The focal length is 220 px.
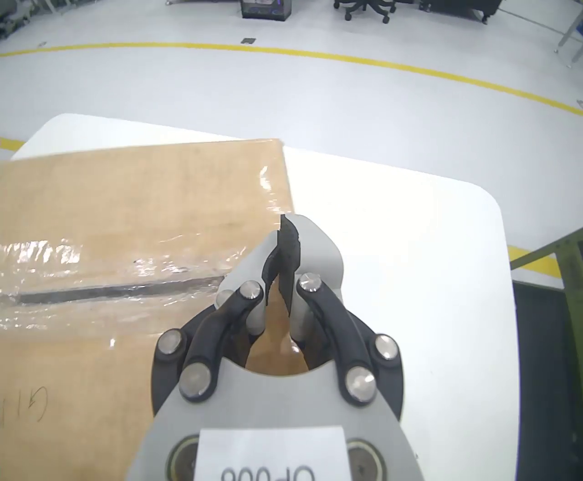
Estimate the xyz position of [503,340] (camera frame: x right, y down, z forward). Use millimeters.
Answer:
(277, 137, 249)

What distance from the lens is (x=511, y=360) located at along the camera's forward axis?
0.238m

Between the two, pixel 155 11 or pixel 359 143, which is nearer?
pixel 359 143

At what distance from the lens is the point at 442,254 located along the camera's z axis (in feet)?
0.997

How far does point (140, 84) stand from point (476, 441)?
238.5 cm

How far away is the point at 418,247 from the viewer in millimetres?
312

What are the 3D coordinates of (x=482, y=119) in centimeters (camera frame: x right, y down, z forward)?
(136.4, -77.1, 137.9)

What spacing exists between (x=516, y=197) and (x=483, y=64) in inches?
58.53

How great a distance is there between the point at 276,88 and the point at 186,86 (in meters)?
0.670

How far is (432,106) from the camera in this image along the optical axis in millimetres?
1433

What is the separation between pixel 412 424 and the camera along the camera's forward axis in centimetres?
22.0

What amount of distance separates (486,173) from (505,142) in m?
0.385

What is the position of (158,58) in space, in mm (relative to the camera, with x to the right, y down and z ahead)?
(-1089, -1505, 1793)

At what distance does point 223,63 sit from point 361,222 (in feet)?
6.614

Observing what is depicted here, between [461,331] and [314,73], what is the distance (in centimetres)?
189.5

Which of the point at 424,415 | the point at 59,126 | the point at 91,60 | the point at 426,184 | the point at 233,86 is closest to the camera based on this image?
the point at 424,415

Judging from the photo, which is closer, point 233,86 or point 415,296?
point 415,296

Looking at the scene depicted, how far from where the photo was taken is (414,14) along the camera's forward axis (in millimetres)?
2148

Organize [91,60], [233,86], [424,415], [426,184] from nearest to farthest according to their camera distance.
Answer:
1. [424,415]
2. [426,184]
3. [233,86]
4. [91,60]

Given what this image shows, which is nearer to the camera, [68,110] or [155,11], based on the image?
[68,110]

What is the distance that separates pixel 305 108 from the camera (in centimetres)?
142.2

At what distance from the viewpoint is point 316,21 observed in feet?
6.677

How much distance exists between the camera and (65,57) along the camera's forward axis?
196.5 centimetres
